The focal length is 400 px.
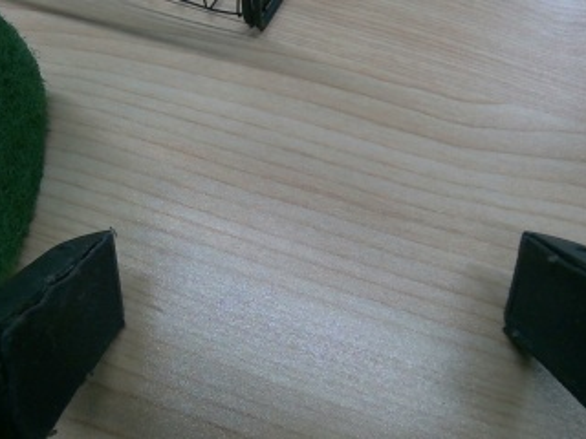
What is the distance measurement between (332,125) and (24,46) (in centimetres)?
9.0

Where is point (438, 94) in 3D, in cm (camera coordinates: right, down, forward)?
(4.7, -4.0, 12.9)

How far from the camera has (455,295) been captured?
10.0 cm

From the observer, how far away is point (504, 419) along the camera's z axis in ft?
0.289

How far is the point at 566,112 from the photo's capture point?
0.128m

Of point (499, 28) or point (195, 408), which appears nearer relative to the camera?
point (195, 408)

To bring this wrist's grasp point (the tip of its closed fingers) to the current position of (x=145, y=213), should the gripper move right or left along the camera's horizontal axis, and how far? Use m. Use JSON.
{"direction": "left", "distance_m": 0.045}

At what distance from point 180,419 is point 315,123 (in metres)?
0.088

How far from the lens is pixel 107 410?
86 millimetres

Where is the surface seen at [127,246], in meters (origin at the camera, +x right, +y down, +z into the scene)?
(-0.044, 0.007, 0.103)

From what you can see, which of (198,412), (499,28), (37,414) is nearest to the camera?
(37,414)

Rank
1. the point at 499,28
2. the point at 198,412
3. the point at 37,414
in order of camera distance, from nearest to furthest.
the point at 37,414 → the point at 198,412 → the point at 499,28

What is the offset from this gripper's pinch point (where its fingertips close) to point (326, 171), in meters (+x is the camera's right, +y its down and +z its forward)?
(0.005, -0.022, 0.003)

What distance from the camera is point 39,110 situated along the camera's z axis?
110 millimetres

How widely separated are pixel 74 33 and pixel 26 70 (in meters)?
0.043

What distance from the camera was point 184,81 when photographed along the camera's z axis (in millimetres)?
129

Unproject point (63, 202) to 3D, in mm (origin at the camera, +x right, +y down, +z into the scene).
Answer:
(-64, -5, 108)

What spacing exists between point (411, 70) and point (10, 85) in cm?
11.8

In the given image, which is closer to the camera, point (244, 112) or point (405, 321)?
point (405, 321)

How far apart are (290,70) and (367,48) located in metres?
0.029

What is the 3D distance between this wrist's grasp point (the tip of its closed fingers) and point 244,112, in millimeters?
48

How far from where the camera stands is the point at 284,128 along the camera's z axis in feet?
0.399

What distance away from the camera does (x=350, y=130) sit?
0.122 m

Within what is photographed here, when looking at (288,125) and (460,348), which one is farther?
(288,125)

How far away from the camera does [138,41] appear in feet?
0.450

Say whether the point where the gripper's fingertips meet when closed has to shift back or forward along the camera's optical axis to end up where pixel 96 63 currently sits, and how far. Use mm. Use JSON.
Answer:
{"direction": "forward", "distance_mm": 19}
